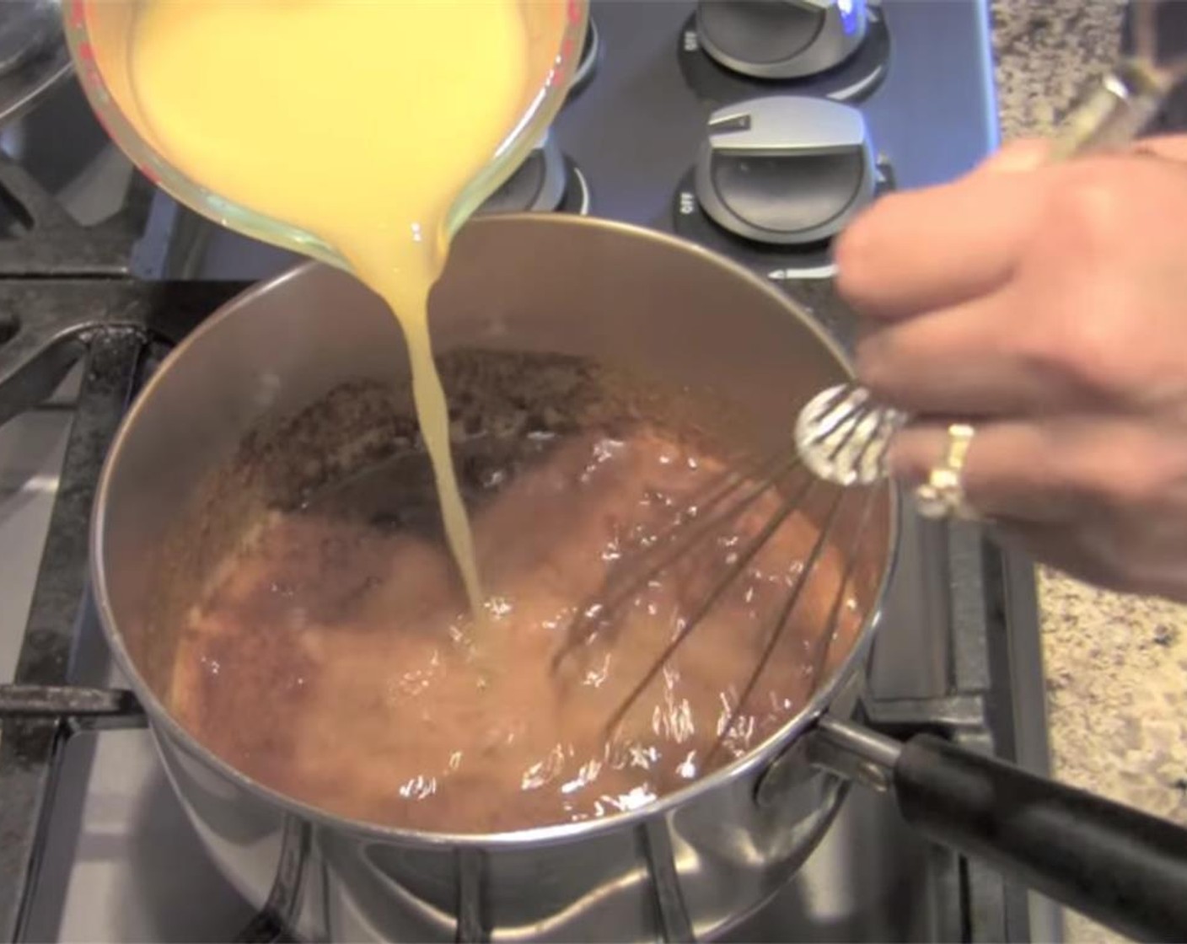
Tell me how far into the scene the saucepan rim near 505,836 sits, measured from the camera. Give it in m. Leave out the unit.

0.547

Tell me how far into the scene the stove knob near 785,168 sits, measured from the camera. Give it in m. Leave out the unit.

0.712

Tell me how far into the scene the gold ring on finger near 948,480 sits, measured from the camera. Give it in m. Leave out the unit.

0.546

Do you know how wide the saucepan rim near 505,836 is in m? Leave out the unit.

0.182

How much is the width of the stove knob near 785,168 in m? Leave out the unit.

0.051

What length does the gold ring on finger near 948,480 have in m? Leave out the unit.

0.022

